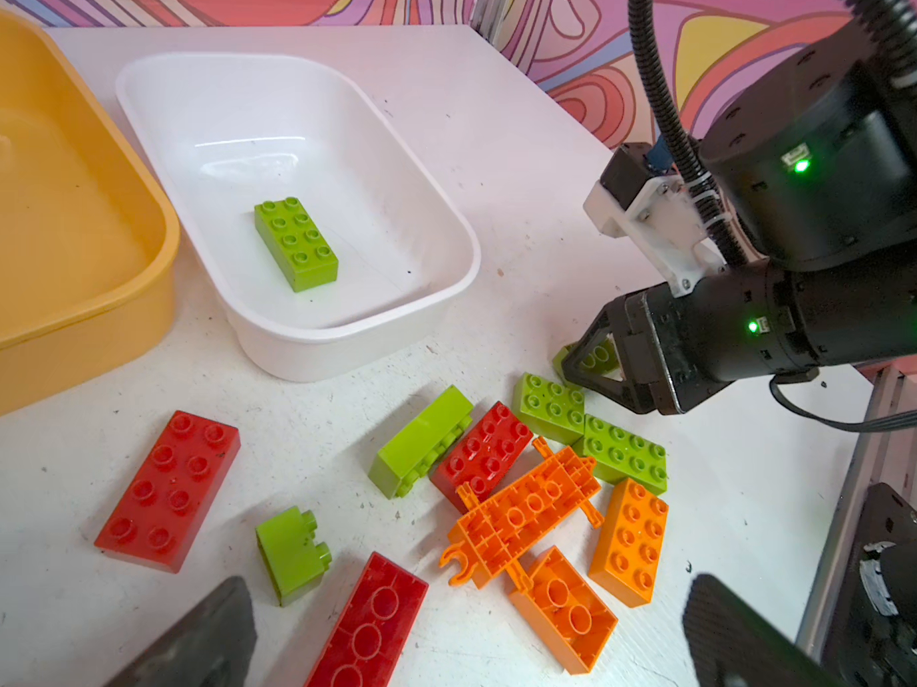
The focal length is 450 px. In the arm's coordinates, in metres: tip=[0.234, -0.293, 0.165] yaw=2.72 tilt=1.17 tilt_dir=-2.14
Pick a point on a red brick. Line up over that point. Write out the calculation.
Red brick: pixel (361, 649)
Spot straight below the gripper: (361, 676)
Gap right in the picture ~ -0.001 m
Gap up in the picture ~ 0.009 m
Picture right, in the arm's axes = (cos(yaw), sin(yaw)) = (cos(2.72), sin(2.72)) = (-0.912, 0.409)
Picture up, in the arm's axes = (-sin(yaw), cos(yaw)) = (-0.409, -0.912)
Move = gap right * picture right + gap up * picture up = -0.001 * (-0.912, 0.409) + 0.009 * (-0.409, -0.912) = (-0.003, -0.009) m
Target = tip + move = (0.234, -0.293) + (-0.003, -0.009) = (0.231, -0.302) m
Length of the move = sqrt((-0.003)**2 + (-0.009)**2) = 0.009 m
Lined up before the move (within 0.02 m)? 0.009 < 0.02, so yes
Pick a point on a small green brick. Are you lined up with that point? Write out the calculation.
Small green brick: pixel (291, 557)
Spot straight below the gripper: (361, 676)
Gap right in the picture ~ -0.038 m
Gap up in the picture ~ 0.039 m
Picture right, in the arm's axes = (cos(yaw), sin(yaw)) = (cos(2.72), sin(2.72)) = (-0.912, 0.409)
Picture up, in the arm's axes = (-sin(yaw), cos(yaw)) = (-0.409, -0.912)
Move = gap right * picture right + gap up * picture up = -0.038 * (-0.912, 0.409) + 0.039 * (-0.409, -0.912) = (0.019, -0.051) m
Target = tip + move = (0.234, -0.293) + (0.019, -0.051) = (0.253, -0.344) m
Length of the move = sqrt(0.019**2 + (-0.051)**2) = 0.054 m
Lined up (within 0.02 m)? 0.054 >= 0.02, so no
